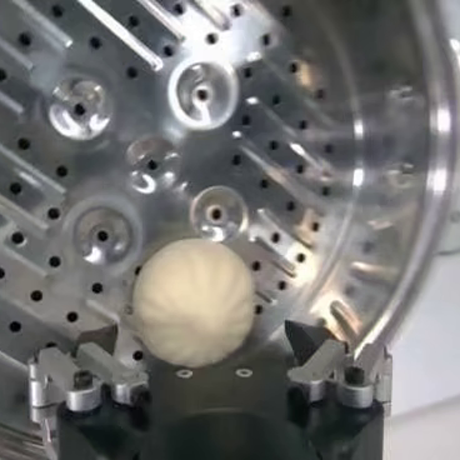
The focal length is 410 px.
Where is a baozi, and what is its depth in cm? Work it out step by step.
Pixel: (191, 304)
Edges: (134, 283), (254, 323)
Span in the image = sqrt((254 - 134)**2 + (323 - 283)**2) = 126 px
True span ~ 7.4 cm
Distance = focal length * true span / span in the image = 410 * 7.4 / 126 = 24.1 cm
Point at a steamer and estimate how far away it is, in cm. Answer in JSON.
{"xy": [8, 150], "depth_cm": 22.4}
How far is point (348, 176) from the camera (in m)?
0.271
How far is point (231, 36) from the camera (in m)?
0.244
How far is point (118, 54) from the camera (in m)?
0.229
